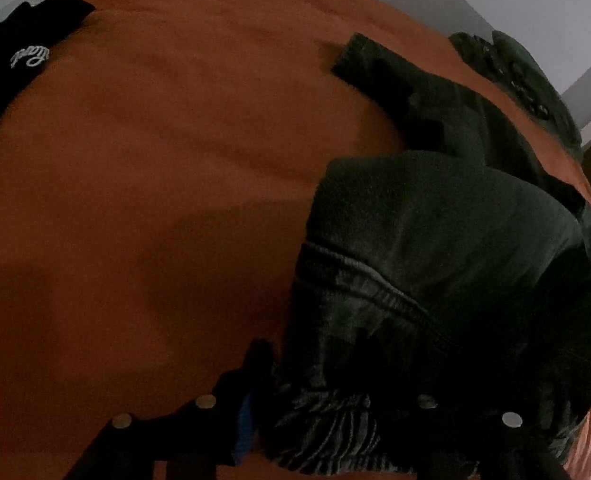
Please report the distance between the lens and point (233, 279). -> It's roughly 14.6 centimetres from the lens.
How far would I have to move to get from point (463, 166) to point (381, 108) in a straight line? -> About 18.5 centimetres.
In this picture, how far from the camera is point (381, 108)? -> The camera is 26.3 centimetres from point (381, 108).
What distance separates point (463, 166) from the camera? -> Somewhere near 10.8 centimetres.
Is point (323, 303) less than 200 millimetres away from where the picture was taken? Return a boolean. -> true
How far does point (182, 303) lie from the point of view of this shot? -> I'd estimate 13.3 centimetres.
